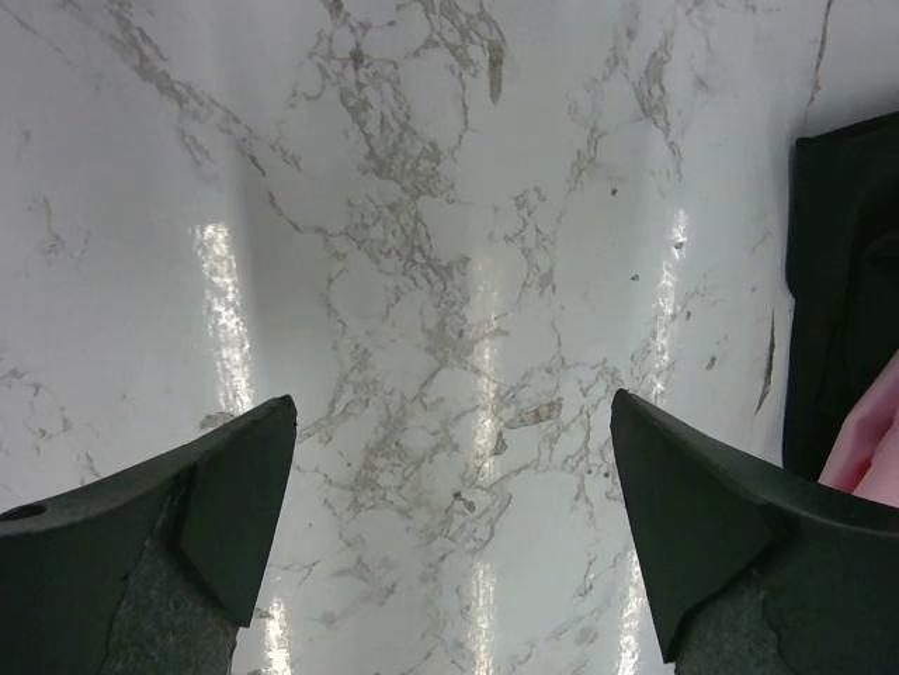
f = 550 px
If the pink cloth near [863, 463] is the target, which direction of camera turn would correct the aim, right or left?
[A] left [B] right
[B] right
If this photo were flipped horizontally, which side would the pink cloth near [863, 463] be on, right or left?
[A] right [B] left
[B] left
